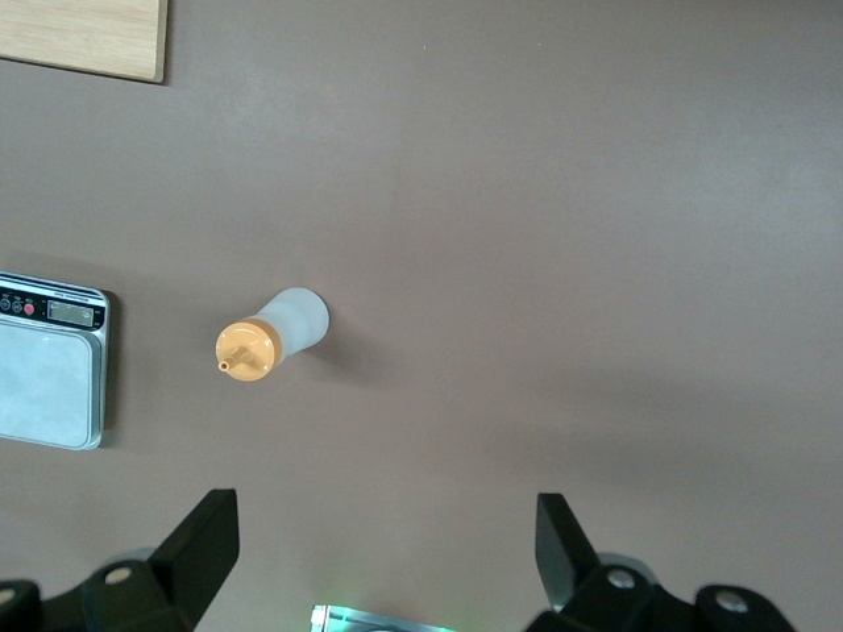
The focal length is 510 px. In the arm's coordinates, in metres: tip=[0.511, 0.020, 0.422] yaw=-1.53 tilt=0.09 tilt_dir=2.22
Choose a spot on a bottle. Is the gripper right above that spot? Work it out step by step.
Bottle: at (291, 323)
Spot straight below the gripper: (439, 308)
Offset right in the image ≈ -0.138 m
Offset up in the image ≈ 0.002 m
Image right, in the arm's axes = (cos(yaw), sin(yaw)) = (cos(-1.53), sin(-1.53)) = (0.041, -0.999)
Image up, in the arm's axes = (-sin(yaw), cos(yaw)) = (0.999, 0.041)
Move = offset right × image right + offset up × image up = -0.138 × (0.041, -0.999) + 0.002 × (0.999, 0.041) = (-0.004, 0.138) m
New position = tip + move = (0.511, 0.020) + (-0.004, 0.138) = (0.507, 0.158) m
Distance to move = √((-0.004)² + 0.138²) = 0.138 m
Lined up (within 0.02 m)? 0.138 ≥ 0.02, so no
